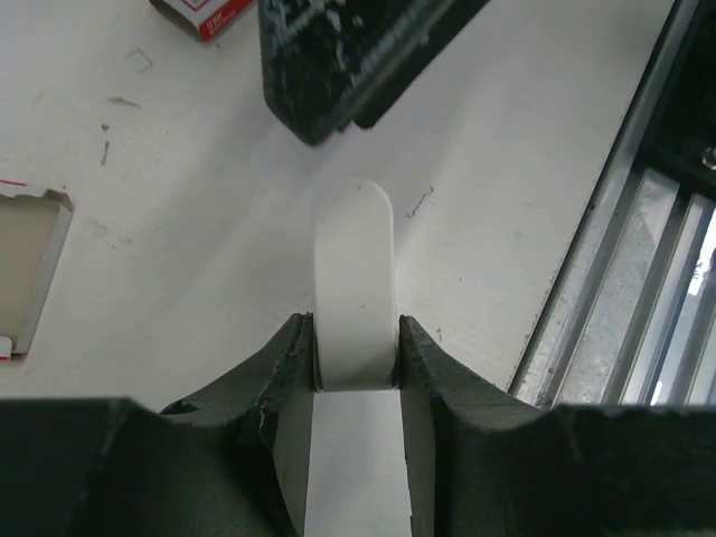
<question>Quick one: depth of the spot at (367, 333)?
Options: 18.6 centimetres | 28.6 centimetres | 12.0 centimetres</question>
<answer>12.0 centimetres</answer>
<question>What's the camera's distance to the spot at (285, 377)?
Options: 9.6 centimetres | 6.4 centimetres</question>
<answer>9.6 centimetres</answer>
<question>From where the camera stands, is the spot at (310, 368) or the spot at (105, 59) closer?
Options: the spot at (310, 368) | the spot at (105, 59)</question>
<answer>the spot at (310, 368)</answer>
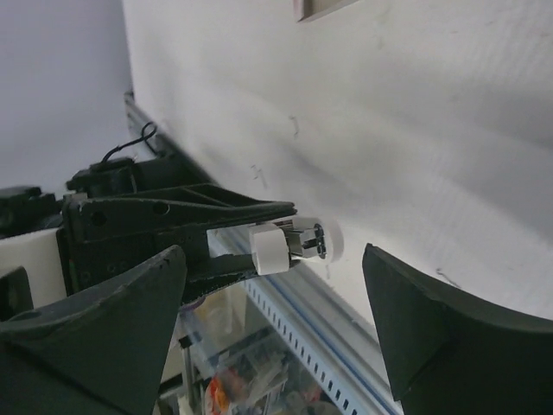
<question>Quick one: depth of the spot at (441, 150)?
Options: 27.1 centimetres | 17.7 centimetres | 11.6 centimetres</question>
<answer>17.7 centimetres</answer>
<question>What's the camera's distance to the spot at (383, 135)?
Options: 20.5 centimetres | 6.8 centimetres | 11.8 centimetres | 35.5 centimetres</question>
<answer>20.5 centimetres</answer>
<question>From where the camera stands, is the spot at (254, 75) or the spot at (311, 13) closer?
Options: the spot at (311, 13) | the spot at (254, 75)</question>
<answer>the spot at (311, 13)</answer>
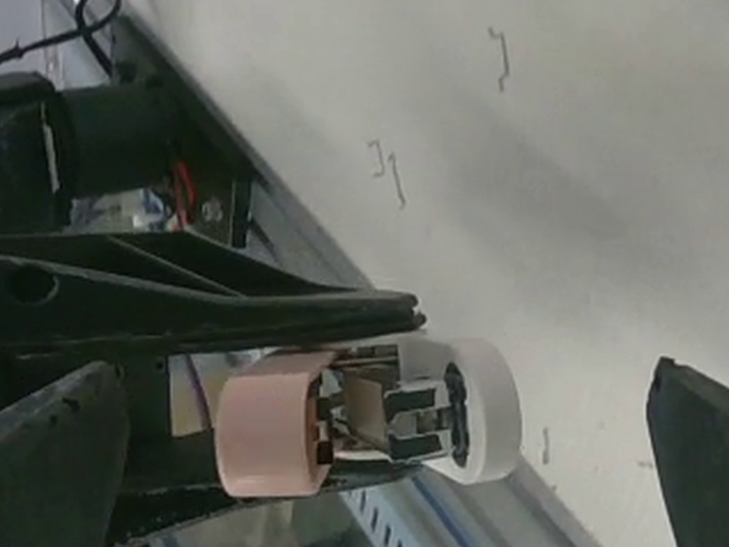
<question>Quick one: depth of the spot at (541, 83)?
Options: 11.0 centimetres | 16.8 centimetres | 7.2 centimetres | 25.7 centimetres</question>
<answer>25.7 centimetres</answer>
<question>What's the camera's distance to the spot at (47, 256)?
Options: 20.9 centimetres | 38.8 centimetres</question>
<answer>20.9 centimetres</answer>
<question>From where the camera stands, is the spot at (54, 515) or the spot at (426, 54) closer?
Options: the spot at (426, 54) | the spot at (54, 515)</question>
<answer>the spot at (54, 515)</answer>
